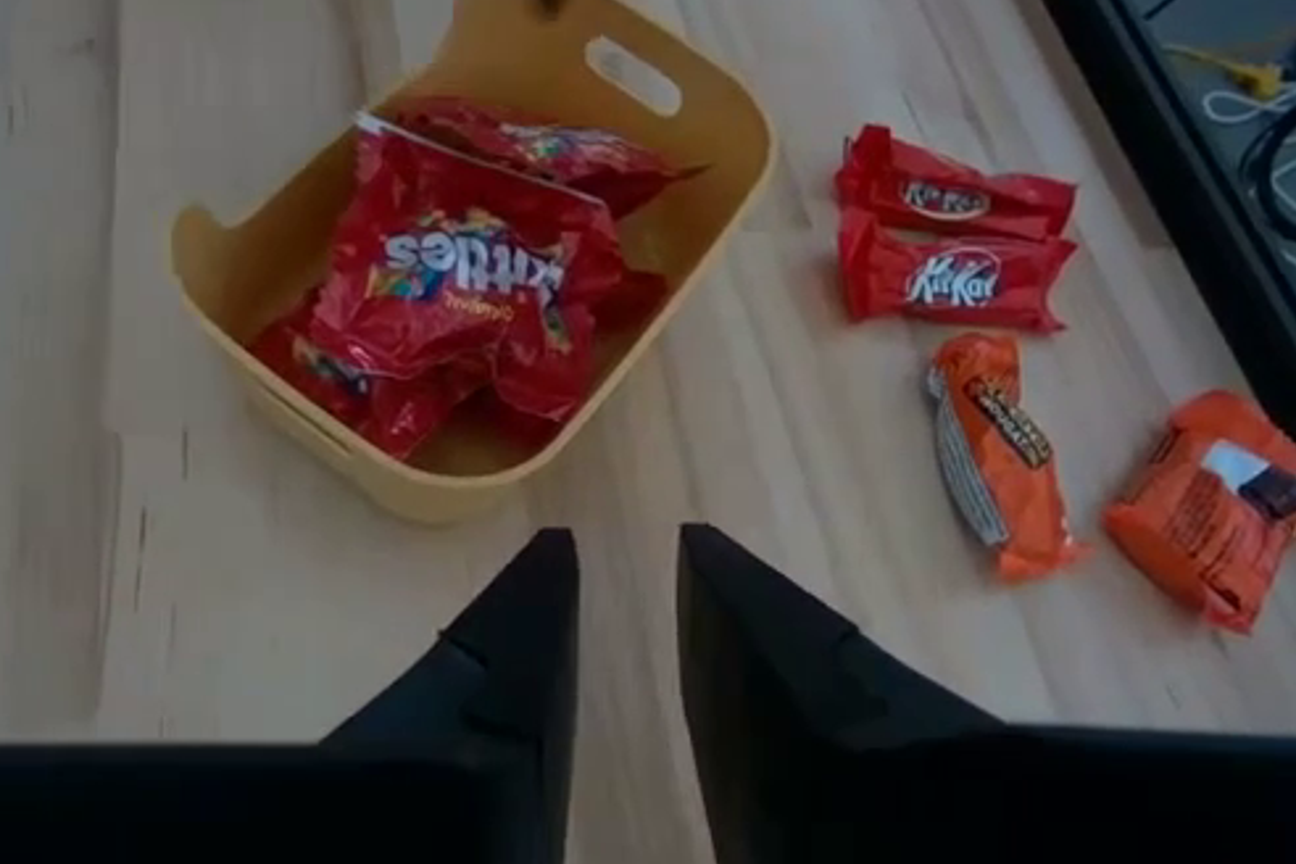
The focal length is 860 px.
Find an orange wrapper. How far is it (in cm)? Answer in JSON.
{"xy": [994, 446], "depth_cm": 25.6}
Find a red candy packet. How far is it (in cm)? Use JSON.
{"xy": [588, 159], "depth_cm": 22.6}
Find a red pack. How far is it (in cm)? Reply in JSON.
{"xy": [970, 280], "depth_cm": 28.9}
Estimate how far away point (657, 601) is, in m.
0.236
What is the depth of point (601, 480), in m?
0.248
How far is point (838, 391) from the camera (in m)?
0.277
